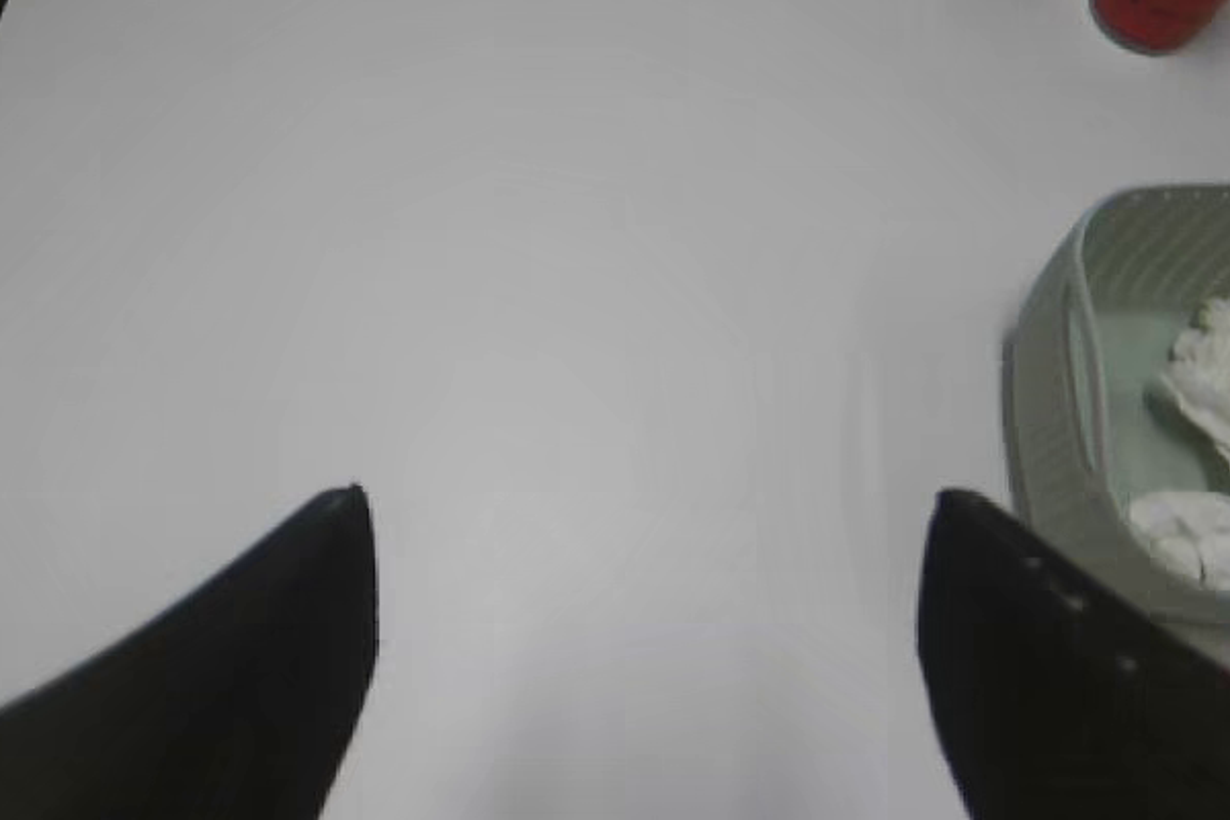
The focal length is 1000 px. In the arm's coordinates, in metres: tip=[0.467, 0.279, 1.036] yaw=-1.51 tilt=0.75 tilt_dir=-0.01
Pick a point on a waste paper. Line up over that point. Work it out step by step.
Waste paper: pixel (1208, 531)
Going straight down, the gripper lands at: (586, 667)
Offset right in the picture ≈ 0.241 m
Offset up in the picture ≈ 0.053 m
Picture right, in the arm's axes = (cos(yaw), sin(yaw)) = (cos(-1.51), sin(-1.51)) = (0.061, -0.998)
Picture up, in the arm's axes = (-sin(yaw), cos(yaw)) = (0.998, 0.061)
Move = offset right × picture right + offset up × picture up = 0.241 × (0.061, -0.998) + 0.053 × (0.998, 0.061) = (0.068, -0.237) m
Goal = tip + move = (0.467, 0.279) + (0.068, -0.237) = (0.535, 0.042) m
Length of the move = √(0.068² + (-0.237)²) = 0.247 m
Already lined up (within 0.02 m)? 0.247 ≥ 0.02, so no
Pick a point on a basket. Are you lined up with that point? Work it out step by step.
Basket: pixel (1046, 392)
Going straight down, the gripper lands at: (586, 667)
Offset right in the picture ≈ 0.165 m
Offset up in the picture ≈ 0.095 m
Picture right, in the arm's axes = (cos(yaw), sin(yaw)) = (cos(-1.51), sin(-1.51)) = (0.061, -0.998)
Picture up, in the arm's axes = (-sin(yaw), cos(yaw)) = (0.998, 0.061)
Move = offset right × picture right + offset up × picture up = 0.165 × (0.061, -0.998) + 0.095 × (0.998, 0.061) = (0.105, -0.159) m
Goal = tip + move = (0.467, 0.279) + (0.105, -0.159) = (0.572, 0.120) m
Length of the move = √(0.105² + (-0.159)²) = 0.191 m
Lined up (within 0.02 m)? 0.191 ≥ 0.02, so no
